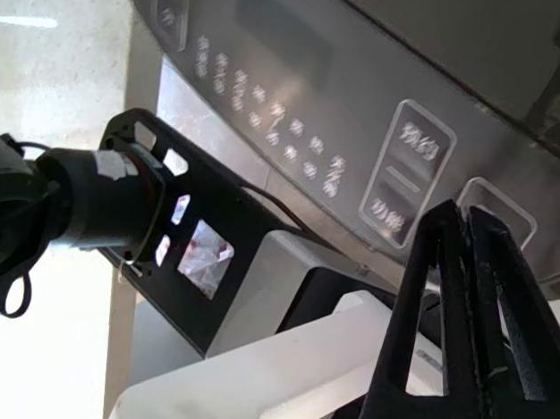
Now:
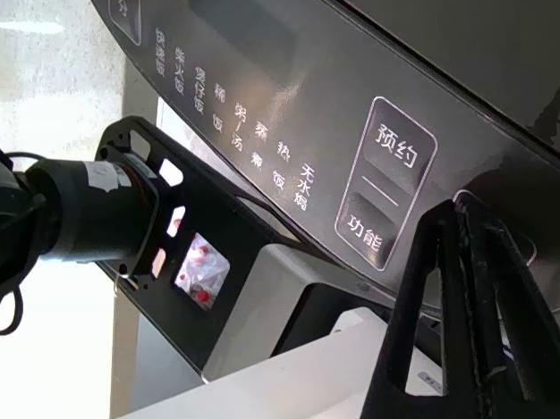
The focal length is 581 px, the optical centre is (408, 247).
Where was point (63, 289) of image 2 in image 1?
[57, 279]
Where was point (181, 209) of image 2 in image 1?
[185, 197]
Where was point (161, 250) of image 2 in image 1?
[166, 237]
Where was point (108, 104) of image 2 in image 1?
[110, 97]
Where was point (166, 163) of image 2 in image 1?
[171, 153]
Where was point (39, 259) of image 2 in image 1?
[50, 244]
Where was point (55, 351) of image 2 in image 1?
[44, 342]
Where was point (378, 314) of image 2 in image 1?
[379, 298]
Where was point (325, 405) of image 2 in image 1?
[334, 374]
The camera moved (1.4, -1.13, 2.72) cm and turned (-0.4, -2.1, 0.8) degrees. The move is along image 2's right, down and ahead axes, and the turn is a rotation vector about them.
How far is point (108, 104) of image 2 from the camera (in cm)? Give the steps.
Match in image 1: (110, 97)
Lens distortion: small
Corrected for the turn = (110, 97) rotated by (0.4, 2.1, -0.8) degrees = (134, 99)
Shift in x = 134 - 108 = 26 px
Pixels from centre = 134 - 408 = -274 px
Depth = (focal length * move right - pixels from centre * move ahead) / shift = (581 * 1.4 - (-274) * 2.72) / 26 = (813.4 - (-745.28)) / 26 = 1558.68 / 26 = 59.9 cm
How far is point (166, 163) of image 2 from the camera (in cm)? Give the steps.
Match in image 1: (171, 153)
Lens distortion: small
Corrected for the turn = (171, 153) rotated by (0.4, 2.1, -0.8) degrees = (194, 153)
Shift in x = 194 - 166 = 28 px
Pixels from centre = 194 - 408 = -214 px
Depth = (focal length * move right - pixels from centre * move ahead) / shift = (581 * 1.4 - (-214) * 2.72) / 28 = (813.4 - (-582.08)) / 28 = 1395.48 / 28 = 49.8 cm
